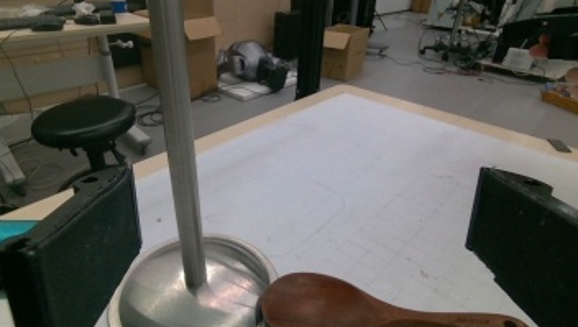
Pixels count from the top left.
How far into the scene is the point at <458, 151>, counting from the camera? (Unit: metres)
0.582
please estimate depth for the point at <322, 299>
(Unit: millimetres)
303
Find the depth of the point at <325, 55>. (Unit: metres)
2.964
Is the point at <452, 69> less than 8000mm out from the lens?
Yes
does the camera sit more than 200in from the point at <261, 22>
No
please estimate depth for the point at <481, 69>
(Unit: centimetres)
352.1
